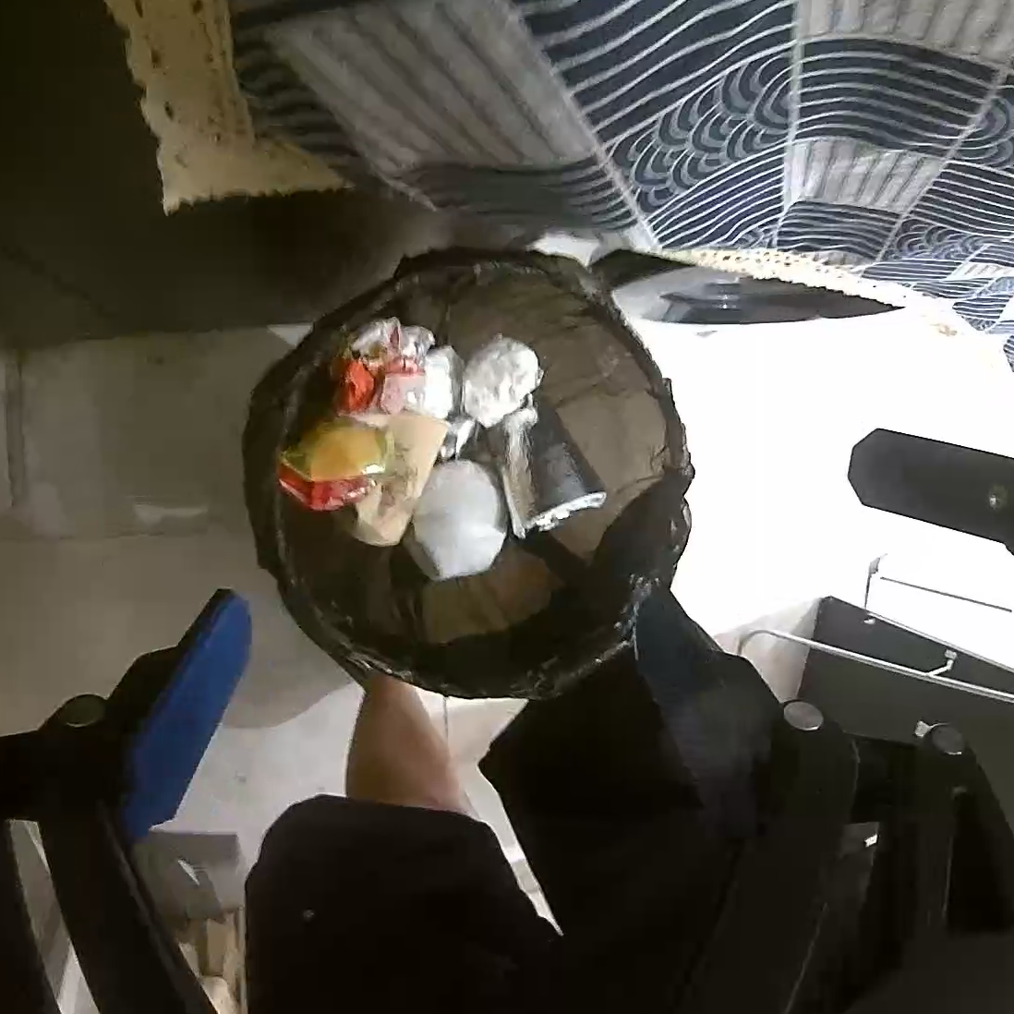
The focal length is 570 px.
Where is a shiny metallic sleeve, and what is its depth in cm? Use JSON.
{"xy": [542, 470], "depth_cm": 36.9}
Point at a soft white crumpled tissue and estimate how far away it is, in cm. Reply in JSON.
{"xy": [459, 521], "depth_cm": 36.4}
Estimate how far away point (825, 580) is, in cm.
111.2
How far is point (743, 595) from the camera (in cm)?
104.0
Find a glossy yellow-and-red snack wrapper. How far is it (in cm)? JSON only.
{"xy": [339, 465], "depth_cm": 31.2}
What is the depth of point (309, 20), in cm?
8.8
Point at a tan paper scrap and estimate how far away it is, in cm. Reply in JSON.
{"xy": [404, 479], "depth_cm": 34.2}
